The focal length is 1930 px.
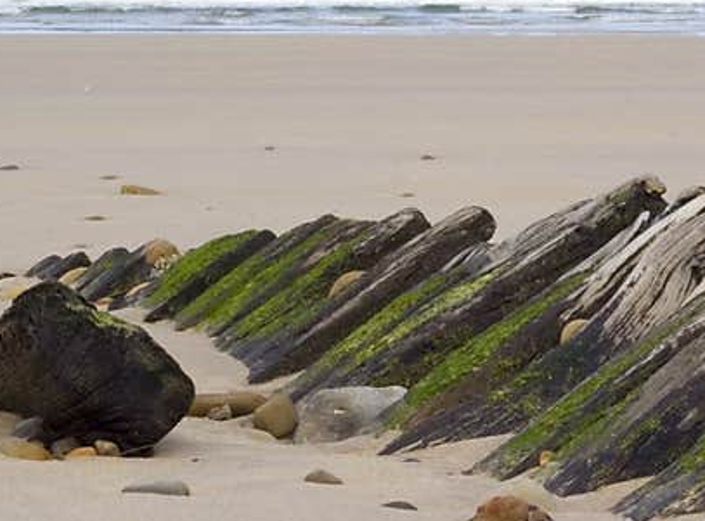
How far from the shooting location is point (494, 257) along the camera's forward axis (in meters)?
6.86

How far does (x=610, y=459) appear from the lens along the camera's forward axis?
5245 mm

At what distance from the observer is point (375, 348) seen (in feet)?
22.1

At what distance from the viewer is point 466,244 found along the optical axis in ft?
23.8

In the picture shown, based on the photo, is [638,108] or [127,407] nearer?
[127,407]

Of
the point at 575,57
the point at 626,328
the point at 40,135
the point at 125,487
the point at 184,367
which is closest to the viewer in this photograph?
the point at 125,487

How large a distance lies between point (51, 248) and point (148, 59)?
50.0 feet

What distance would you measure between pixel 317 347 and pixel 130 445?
153 cm

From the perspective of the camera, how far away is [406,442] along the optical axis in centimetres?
601

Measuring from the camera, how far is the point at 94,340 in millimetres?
5929

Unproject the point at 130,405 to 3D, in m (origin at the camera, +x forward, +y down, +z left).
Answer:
(5.86, 0.44, 0.66)

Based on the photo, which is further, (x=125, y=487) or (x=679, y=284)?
(x=679, y=284)

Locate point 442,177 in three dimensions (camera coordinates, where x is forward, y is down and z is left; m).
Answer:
(13.24, -0.57, -0.62)

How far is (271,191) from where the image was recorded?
12.6m

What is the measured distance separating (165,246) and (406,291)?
2338 millimetres

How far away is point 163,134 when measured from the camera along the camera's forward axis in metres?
16.4

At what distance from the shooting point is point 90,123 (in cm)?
1737

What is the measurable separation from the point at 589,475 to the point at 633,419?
220 millimetres

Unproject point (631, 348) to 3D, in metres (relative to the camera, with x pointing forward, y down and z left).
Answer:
(5.86, 0.27, -0.85)

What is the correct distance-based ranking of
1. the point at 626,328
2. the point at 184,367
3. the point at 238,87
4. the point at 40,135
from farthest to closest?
the point at 238,87 > the point at 40,135 > the point at 184,367 > the point at 626,328

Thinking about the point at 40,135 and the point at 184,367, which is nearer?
the point at 184,367

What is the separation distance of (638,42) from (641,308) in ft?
76.9

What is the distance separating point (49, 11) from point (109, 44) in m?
13.3
